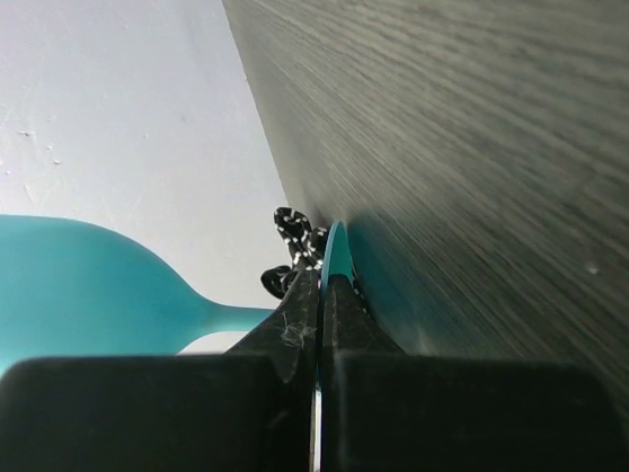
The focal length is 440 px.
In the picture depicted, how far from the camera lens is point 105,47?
30.6 centimetres

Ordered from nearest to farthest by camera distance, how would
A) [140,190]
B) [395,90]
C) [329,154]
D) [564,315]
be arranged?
1. [564,315]
2. [395,90]
3. [329,154]
4. [140,190]

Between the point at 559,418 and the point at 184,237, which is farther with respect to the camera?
the point at 184,237

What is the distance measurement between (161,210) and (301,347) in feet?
1.110

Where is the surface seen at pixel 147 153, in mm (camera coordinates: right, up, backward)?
(-136, 67, -361)

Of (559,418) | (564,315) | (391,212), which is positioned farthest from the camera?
(391,212)

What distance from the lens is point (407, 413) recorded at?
3.3 centimetres

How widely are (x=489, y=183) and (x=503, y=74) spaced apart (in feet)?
0.057

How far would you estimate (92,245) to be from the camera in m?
0.170

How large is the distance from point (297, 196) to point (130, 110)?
0.155 m

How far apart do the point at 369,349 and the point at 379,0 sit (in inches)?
2.49

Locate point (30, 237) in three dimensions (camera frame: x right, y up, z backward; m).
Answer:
(-0.107, 0.000, -0.168)

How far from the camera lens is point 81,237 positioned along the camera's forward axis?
17.1cm

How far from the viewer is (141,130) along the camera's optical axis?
0.347m

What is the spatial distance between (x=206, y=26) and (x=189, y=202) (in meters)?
0.149

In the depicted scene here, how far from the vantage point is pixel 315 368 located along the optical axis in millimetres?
83

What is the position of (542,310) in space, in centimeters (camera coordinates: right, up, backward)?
(3.4, -1.1, -6.5)

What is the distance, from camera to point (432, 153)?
78 millimetres

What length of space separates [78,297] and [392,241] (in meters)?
0.113

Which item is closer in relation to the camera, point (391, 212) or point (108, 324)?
point (391, 212)

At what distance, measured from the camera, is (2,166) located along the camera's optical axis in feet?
1.083

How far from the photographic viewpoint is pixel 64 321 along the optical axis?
15.5 centimetres

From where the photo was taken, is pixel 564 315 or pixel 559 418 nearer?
pixel 559 418
